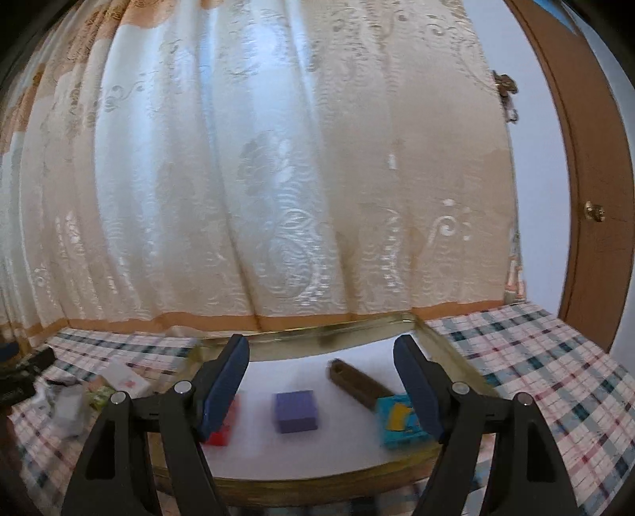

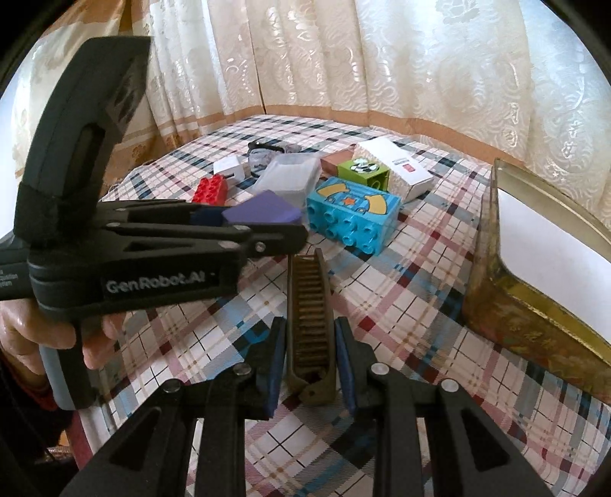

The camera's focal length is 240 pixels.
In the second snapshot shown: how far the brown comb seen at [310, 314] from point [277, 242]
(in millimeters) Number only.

41

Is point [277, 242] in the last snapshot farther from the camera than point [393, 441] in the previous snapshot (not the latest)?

no

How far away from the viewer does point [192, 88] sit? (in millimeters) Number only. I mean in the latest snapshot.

536

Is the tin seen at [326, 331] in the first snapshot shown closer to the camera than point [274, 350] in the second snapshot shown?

no

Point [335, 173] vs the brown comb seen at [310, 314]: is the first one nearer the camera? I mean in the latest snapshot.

no

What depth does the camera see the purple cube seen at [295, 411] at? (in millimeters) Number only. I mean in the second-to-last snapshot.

196

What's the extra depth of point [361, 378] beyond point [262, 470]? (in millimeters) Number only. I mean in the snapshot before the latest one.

87

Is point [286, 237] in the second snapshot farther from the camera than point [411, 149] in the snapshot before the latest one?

no

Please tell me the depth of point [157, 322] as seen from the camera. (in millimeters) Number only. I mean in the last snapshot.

146

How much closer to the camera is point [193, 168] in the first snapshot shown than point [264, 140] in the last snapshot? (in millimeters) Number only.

78

